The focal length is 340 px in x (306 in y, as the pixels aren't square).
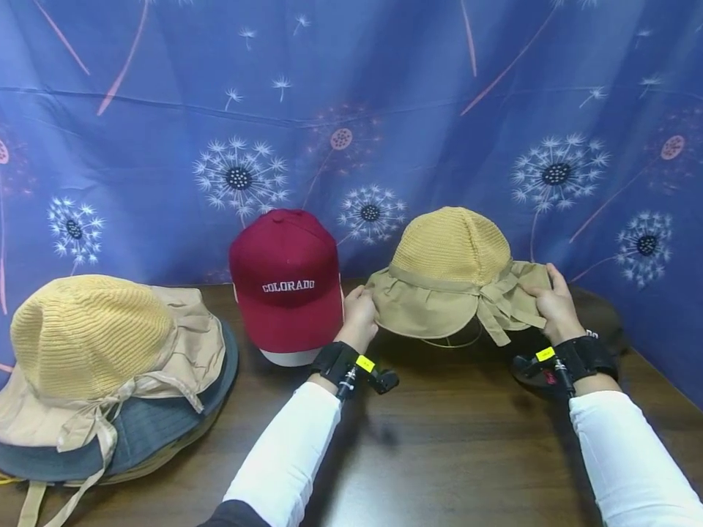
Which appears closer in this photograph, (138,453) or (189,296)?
(138,453)

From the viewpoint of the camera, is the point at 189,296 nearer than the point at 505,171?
Yes

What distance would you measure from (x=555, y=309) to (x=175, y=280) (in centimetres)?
75.8

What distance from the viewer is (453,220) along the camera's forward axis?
0.529m

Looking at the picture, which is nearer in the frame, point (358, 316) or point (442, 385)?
point (358, 316)

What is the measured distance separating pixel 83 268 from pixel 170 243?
16.5 cm

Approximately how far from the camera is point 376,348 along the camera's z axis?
2.056 ft

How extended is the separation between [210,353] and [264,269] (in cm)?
19.4

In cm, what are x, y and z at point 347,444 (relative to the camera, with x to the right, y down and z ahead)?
(-0.6, 27.7, 47.0)

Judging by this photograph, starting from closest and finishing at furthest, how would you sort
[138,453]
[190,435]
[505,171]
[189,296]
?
[138,453], [190,435], [189,296], [505,171]

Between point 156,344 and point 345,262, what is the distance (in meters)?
0.456

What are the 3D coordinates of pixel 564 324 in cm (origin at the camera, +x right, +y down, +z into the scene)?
(30.6, 9.8, 50.3)

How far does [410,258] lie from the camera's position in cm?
54.5

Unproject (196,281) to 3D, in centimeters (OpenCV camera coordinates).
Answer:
(-36.6, 4.7, 78.6)

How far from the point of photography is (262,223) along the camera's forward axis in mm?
516

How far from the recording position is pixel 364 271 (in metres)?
0.829

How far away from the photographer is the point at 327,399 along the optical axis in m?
0.389

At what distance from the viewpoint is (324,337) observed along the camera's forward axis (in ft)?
1.727

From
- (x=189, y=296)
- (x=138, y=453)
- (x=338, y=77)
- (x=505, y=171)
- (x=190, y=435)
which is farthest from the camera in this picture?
(x=505, y=171)

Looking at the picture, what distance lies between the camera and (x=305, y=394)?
393mm

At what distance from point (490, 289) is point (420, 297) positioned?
106 mm

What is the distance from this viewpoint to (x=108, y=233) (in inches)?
27.48

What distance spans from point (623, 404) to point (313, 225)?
0.457m
